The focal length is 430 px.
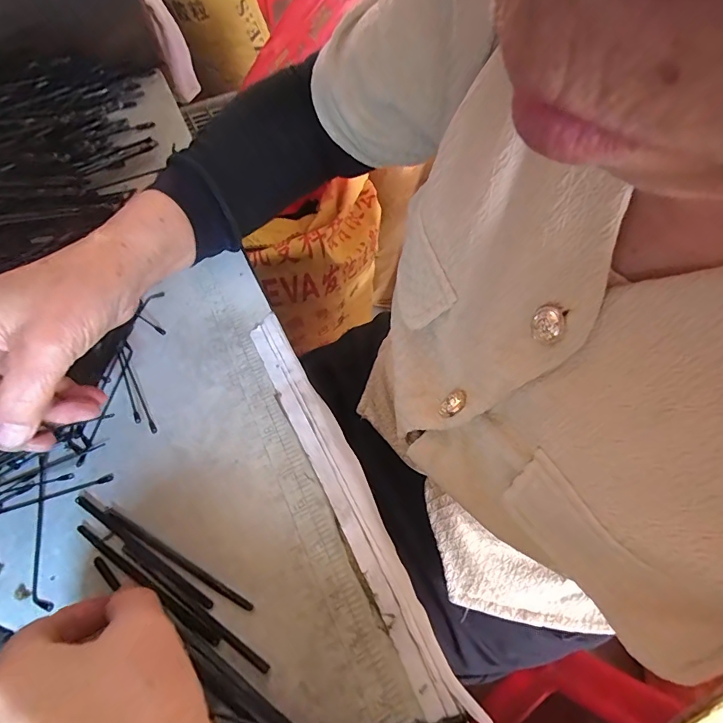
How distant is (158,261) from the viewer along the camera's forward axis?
0.842 ft

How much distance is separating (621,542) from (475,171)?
0.559 feet

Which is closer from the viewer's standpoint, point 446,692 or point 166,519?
point 446,692

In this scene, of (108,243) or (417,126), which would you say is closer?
(108,243)

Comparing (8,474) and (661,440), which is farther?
(8,474)

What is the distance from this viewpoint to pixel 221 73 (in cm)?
134.5

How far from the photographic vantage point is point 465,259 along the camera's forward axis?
21.7cm

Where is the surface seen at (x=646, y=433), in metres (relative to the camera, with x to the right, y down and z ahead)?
(0.107, 0.027, 0.162)

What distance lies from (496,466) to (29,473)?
265 mm

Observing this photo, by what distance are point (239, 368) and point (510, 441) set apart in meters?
0.177

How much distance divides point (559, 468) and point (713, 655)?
8.1 centimetres

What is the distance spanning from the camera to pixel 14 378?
0.200 metres

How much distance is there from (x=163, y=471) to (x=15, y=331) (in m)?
0.105

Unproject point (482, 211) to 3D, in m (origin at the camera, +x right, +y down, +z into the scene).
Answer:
(0.057, -0.071, 0.202)

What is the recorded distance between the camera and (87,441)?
26.2cm

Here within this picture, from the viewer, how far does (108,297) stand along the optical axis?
0.730ft

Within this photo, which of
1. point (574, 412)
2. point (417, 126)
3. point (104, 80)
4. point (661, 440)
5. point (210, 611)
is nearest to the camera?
point (661, 440)

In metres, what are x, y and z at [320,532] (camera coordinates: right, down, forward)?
(-0.023, 0.096, 0.241)

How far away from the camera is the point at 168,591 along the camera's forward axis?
0.728 ft

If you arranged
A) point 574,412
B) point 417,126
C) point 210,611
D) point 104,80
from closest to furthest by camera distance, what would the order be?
point 574,412 → point 210,611 → point 417,126 → point 104,80

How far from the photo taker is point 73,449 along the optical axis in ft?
0.853

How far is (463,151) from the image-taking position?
0.208 m

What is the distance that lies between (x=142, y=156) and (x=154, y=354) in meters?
0.198
